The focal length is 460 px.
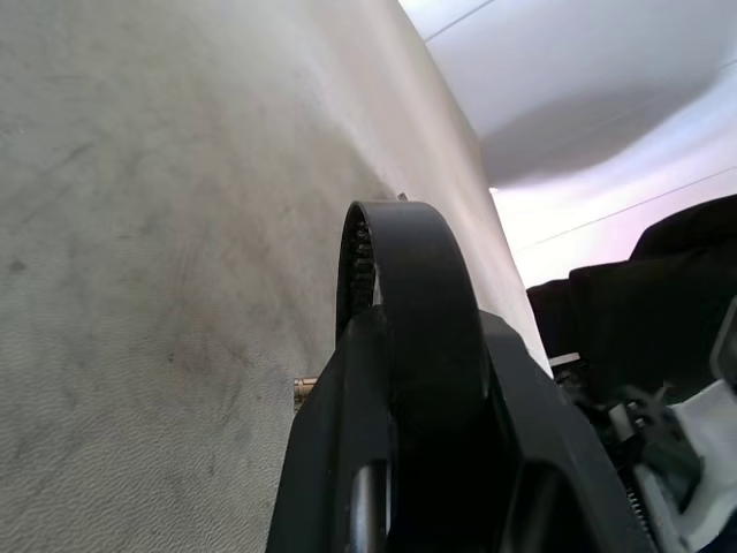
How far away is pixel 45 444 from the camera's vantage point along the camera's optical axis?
7.4 cm

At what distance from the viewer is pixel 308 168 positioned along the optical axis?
203mm

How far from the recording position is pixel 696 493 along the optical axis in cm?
20.7

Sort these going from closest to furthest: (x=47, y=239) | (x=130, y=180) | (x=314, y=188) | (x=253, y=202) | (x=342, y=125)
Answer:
1. (x=47, y=239)
2. (x=130, y=180)
3. (x=253, y=202)
4. (x=314, y=188)
5. (x=342, y=125)

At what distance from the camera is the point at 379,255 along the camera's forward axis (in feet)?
0.242

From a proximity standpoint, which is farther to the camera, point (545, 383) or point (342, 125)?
point (342, 125)

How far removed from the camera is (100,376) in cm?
8.6

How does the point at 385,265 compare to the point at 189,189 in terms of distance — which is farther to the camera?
the point at 189,189

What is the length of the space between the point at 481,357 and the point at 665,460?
7.67 inches

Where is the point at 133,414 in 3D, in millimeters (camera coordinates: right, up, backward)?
(-46, -26, -89)

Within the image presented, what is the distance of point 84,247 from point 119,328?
0.019 meters

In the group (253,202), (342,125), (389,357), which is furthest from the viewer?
(342,125)

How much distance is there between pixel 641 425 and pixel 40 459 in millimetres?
230

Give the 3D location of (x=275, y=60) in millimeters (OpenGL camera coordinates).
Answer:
(-43, 108, -217)

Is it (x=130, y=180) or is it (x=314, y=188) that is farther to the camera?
(x=314, y=188)

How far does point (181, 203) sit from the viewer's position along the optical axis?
12.4 centimetres

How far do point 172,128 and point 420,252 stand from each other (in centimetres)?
9.7

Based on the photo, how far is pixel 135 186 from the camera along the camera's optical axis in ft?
0.366

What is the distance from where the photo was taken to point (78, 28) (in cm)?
11.6

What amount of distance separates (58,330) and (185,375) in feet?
0.094

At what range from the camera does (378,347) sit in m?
0.071

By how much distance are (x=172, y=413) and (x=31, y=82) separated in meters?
0.079

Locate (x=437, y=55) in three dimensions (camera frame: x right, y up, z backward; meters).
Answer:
(0.127, 0.399, -0.787)
